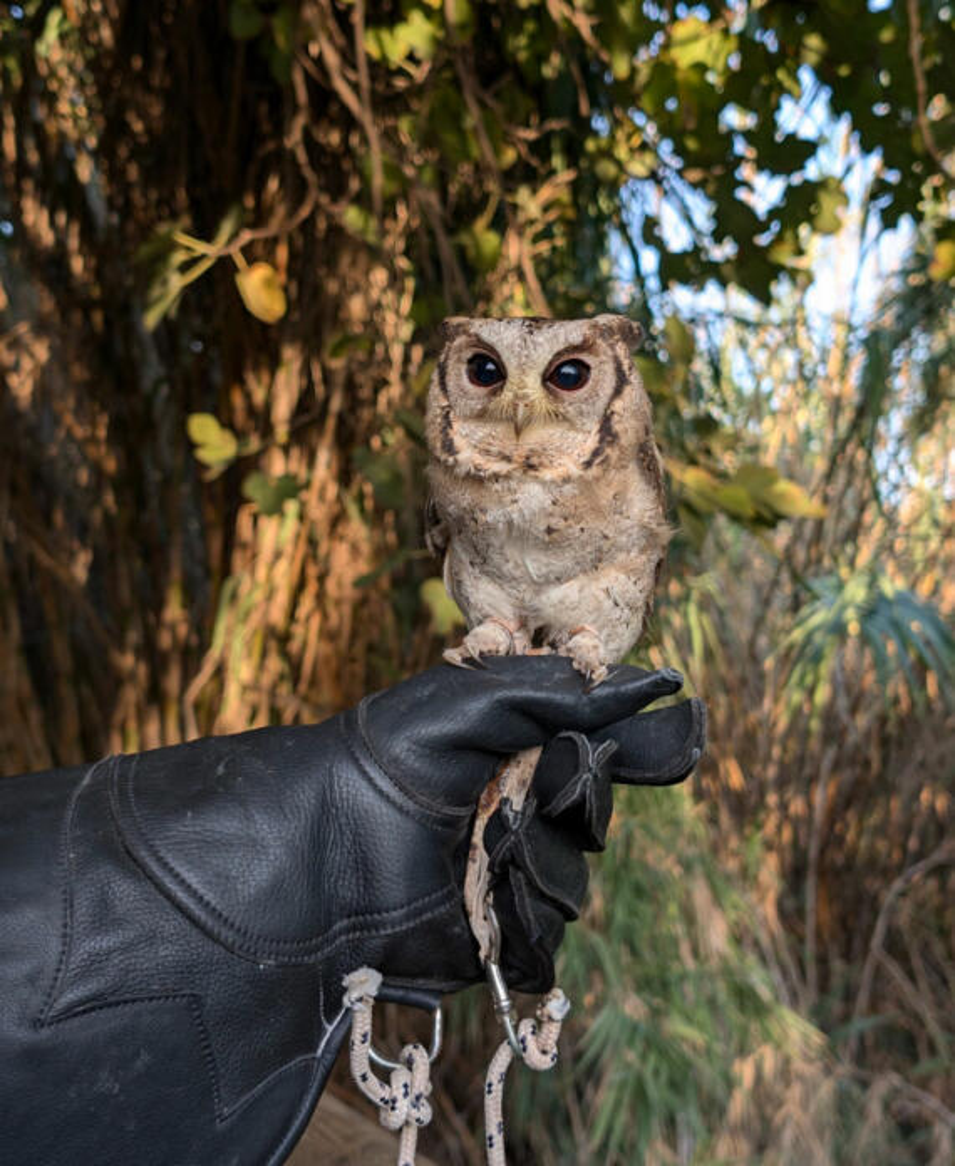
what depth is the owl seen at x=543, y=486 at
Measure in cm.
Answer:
76.4 cm
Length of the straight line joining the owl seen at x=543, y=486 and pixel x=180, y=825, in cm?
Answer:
25.0 cm
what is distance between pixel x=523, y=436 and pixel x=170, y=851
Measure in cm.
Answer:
27.7 cm
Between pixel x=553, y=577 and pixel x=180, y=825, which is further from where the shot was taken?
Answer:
pixel x=553, y=577
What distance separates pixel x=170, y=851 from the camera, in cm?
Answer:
67.3 cm
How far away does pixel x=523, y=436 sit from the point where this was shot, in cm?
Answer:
77.1 cm
